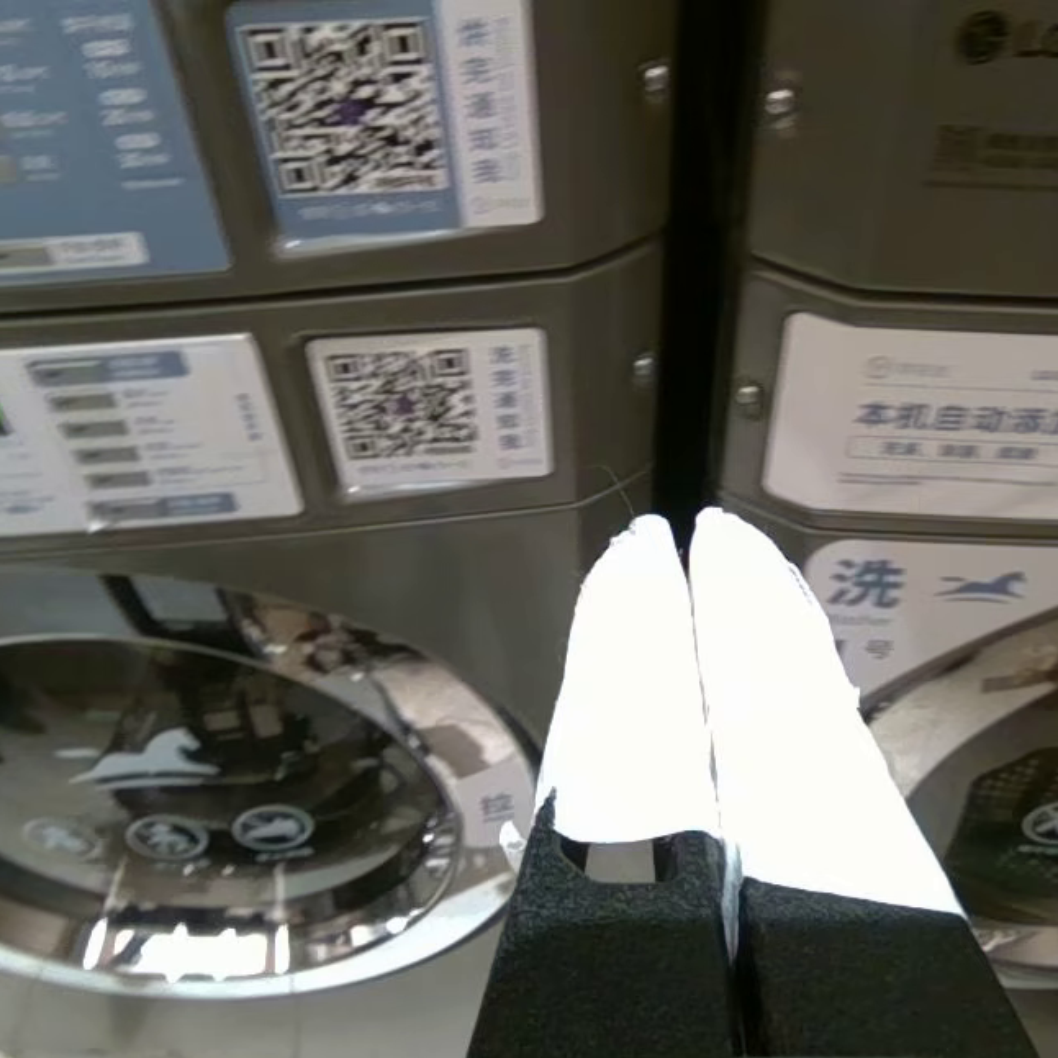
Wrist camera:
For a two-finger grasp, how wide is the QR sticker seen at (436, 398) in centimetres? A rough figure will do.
10 centimetres

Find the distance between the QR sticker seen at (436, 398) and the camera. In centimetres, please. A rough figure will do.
48 centimetres

